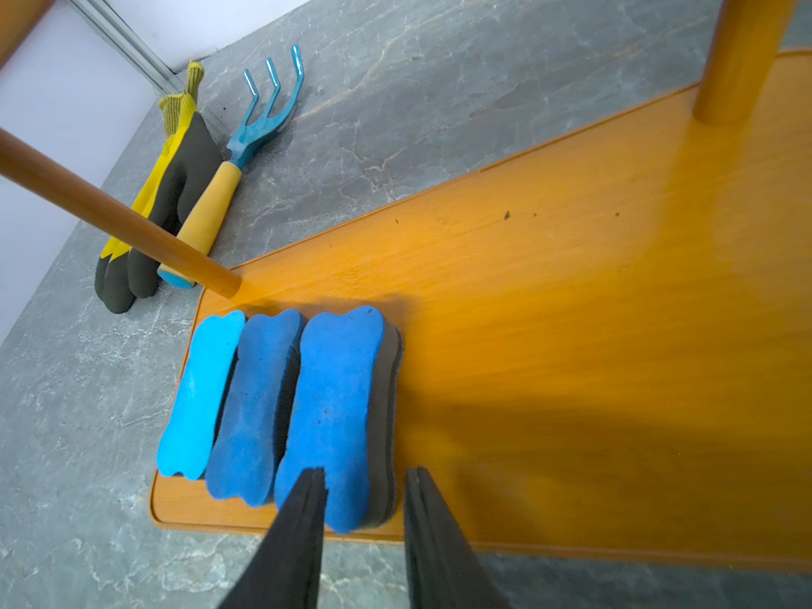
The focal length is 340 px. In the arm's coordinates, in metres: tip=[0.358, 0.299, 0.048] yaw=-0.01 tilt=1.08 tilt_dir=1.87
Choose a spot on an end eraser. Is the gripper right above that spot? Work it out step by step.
End eraser: pixel (335, 401)
Spot straight below the gripper: (377, 492)
Gap right in the picture ~ -0.012 m
Gap up in the picture ~ 0.025 m
Picture right, in the arm's axes = (cos(yaw), sin(yaw)) = (cos(-0.01), sin(-0.01)) = (1.000, -0.010)
Picture up, in the arm's axes = (-sin(yaw), cos(yaw)) = (0.010, 1.000)
Move = gap right * picture right + gap up * picture up = -0.012 * (1.000, -0.010) + 0.025 * (0.010, 1.000) = (-0.012, 0.025) m
New position = tip + move = (0.358, 0.299) + (-0.012, 0.025) = (0.346, 0.324) m
Distance to move = sqrt((-0.012)**2 + 0.025**2) = 0.028 m
Lined up (within 0.02 m)? 0.028 >= 0.02, so no
